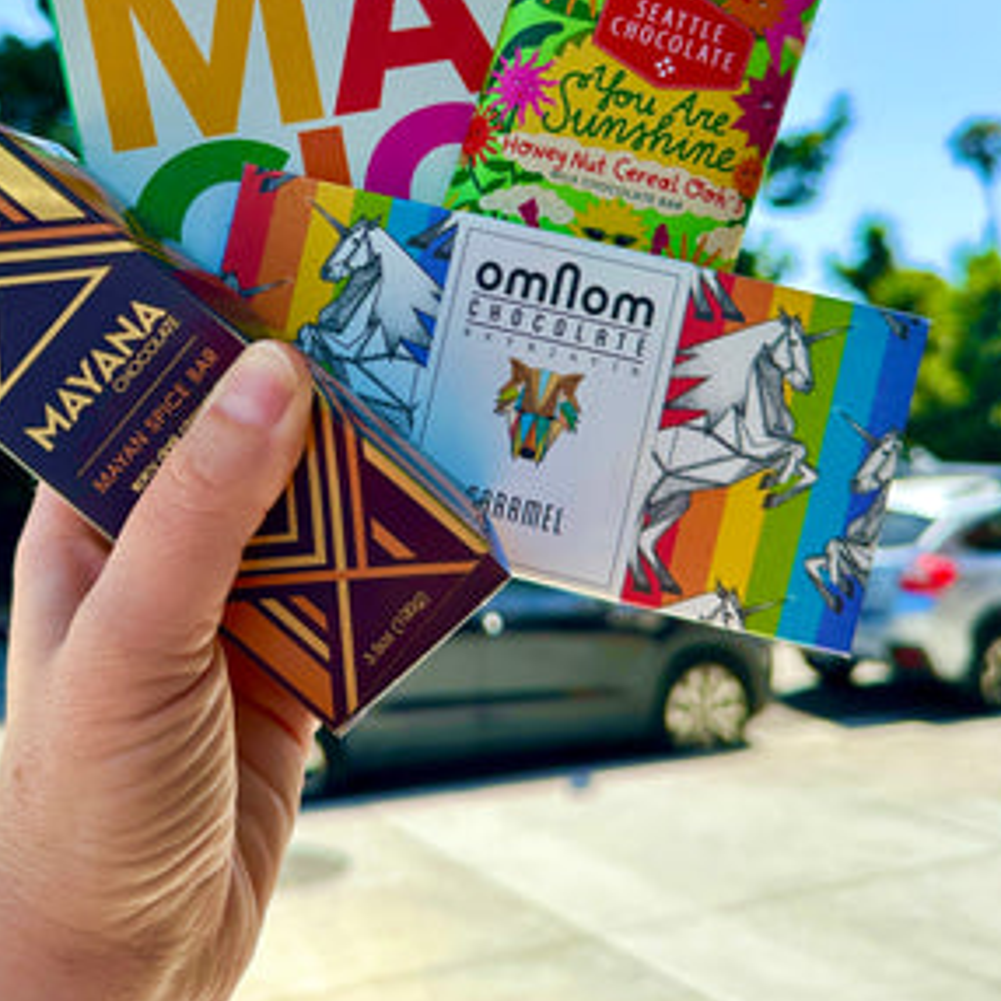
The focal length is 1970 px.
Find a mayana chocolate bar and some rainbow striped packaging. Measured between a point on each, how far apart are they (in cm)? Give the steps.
Mayana chocolate bar: pixel (134, 386), depth ≈ 37.9 cm
Rainbow striped packaging: pixel (607, 400), depth ≈ 40.6 cm
Gap across the image ≈ 9.4 cm
Depth gap = 40.6 - 37.9 = 2.7 cm
Total distance = √(gap across the image² + depth gap²) = √(9.4² + 2.7²) = 9.8 cm
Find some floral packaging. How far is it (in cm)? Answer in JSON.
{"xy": [638, 78], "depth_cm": 41.9}
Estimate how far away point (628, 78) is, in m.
0.418
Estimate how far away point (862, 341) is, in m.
0.411
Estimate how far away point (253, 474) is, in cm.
35.7
